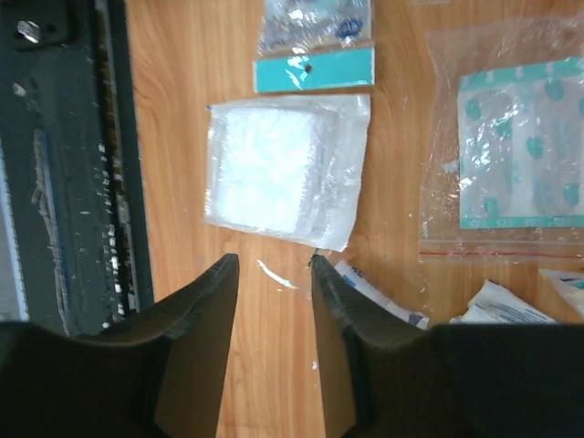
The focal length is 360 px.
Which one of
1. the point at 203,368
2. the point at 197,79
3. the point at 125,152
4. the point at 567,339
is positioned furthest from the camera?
the point at 125,152

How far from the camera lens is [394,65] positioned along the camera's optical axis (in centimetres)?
21.0

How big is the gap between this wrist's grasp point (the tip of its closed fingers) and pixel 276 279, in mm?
112

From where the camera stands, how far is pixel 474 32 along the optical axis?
0.195m

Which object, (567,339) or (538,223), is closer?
(567,339)

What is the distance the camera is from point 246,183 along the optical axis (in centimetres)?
23.8

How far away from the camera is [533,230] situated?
200 mm

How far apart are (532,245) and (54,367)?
23.1cm

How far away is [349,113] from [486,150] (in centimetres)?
8.1

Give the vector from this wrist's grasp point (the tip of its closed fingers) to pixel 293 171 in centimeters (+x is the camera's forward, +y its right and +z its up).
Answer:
(7.9, 0.9, 4.9)

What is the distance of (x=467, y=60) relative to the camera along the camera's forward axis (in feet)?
0.648

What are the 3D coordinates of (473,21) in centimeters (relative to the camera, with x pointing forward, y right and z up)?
(19.4, 10.2, 10.8)

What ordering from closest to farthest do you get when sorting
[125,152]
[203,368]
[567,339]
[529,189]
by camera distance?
[567,339] → [203,368] → [529,189] → [125,152]

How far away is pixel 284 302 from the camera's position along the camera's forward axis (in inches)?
10.17

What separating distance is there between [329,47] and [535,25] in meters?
0.108

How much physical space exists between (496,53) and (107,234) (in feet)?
1.018

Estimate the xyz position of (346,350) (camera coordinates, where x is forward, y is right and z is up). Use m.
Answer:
(0.061, 0.010, -0.023)

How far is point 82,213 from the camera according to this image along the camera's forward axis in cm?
30.8

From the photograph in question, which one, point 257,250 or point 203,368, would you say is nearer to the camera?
point 203,368

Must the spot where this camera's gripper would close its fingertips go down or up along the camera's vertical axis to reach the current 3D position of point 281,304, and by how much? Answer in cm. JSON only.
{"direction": "down", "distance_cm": 4.4}

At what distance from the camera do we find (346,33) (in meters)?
0.205

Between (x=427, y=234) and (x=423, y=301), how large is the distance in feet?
0.144

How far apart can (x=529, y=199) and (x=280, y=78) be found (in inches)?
6.42

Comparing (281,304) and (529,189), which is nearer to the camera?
(529,189)

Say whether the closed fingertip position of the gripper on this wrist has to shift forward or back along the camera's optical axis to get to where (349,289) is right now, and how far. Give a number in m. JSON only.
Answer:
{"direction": "back", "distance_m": 0.045}

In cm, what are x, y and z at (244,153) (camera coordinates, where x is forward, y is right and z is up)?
(23.6, -3.0, 4.2)

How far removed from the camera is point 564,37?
0.182 meters
